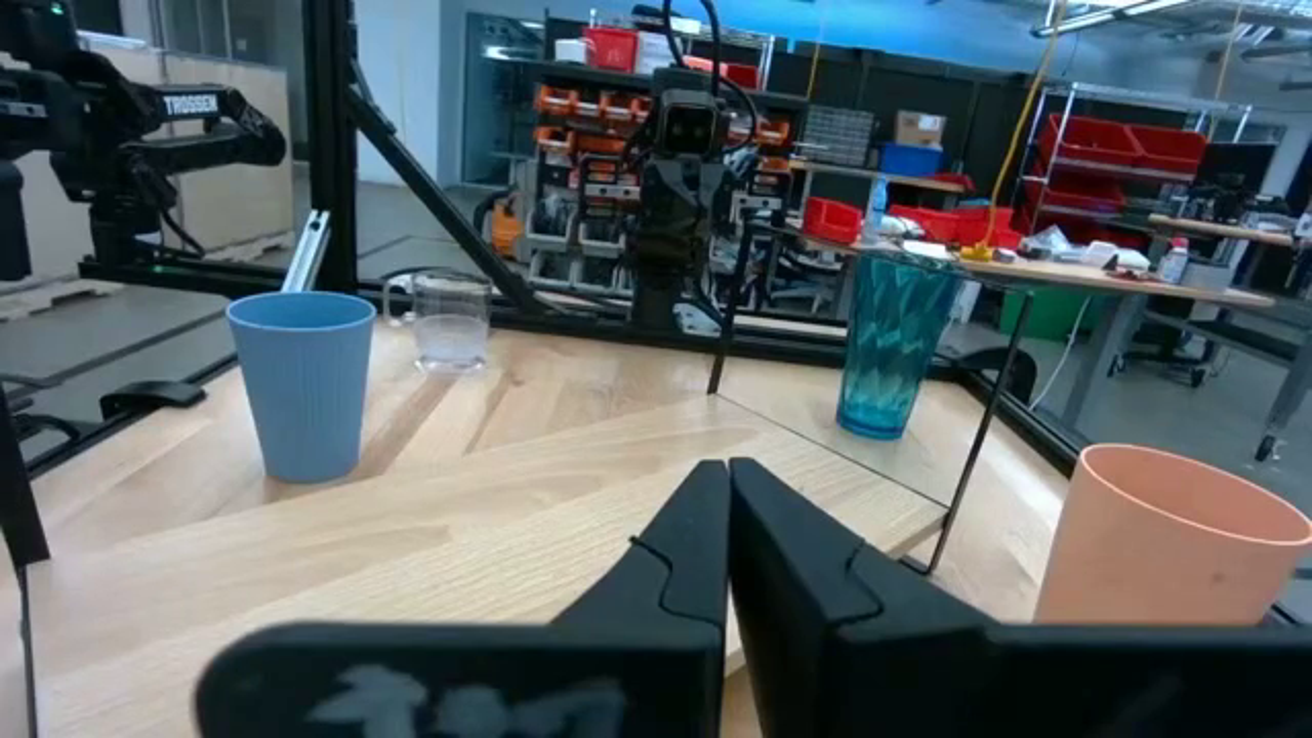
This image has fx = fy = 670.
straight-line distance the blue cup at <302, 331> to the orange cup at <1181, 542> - 0.42 m.
